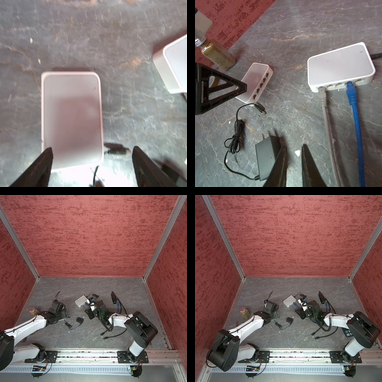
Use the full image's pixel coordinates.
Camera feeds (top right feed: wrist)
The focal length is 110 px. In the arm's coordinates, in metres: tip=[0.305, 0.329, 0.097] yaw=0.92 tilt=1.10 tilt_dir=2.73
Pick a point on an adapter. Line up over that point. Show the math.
Adapter: pixel (267, 158)
Where the gripper would land: (314, 156)
Offset right in the image ≈ -0.067 m
Offset up in the image ≈ -0.002 m
Image right, in the arm's axes = (cos(yaw), sin(yaw)) = (cos(0.92), sin(0.92)) = (0.606, 0.796)
Image up, in the arm's axes = (-sin(yaw), cos(yaw)) = (-0.796, 0.606)
Move = offset right * image right + offset up * image up = -0.067 * (0.606, 0.796) + (-0.002) * (-0.796, 0.606) = (-0.039, -0.055) m
New position = tip + move = (0.305, 0.329) + (-0.039, -0.055) = (0.266, 0.274) m
Distance to move = sqrt((-0.039)^2 + (-0.055)^2) = 0.067 m
Lined up already (within 0.02 m)? 0.067 >= 0.02, so no
